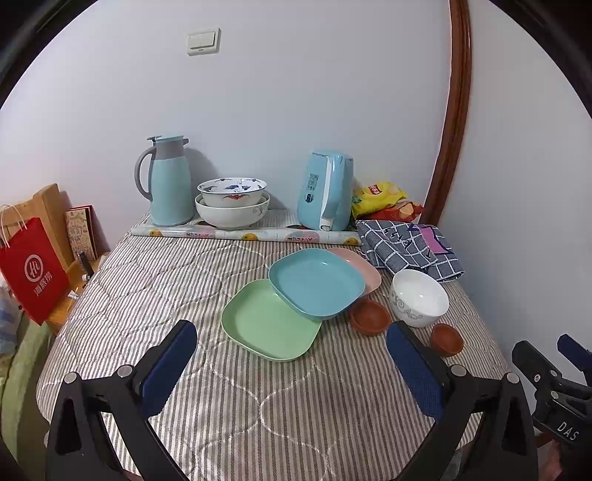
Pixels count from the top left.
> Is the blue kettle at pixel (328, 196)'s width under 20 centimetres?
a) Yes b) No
a) Yes
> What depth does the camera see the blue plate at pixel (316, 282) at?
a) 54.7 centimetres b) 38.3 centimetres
b) 38.3 centimetres
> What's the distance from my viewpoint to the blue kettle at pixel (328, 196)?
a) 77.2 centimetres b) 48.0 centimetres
b) 48.0 centimetres
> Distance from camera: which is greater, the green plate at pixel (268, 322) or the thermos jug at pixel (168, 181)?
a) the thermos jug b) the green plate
a) the thermos jug
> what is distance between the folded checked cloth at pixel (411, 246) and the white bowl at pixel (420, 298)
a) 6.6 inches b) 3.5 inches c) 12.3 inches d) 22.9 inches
a) 6.6 inches
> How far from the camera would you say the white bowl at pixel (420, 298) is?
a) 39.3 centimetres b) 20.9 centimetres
a) 39.3 centimetres
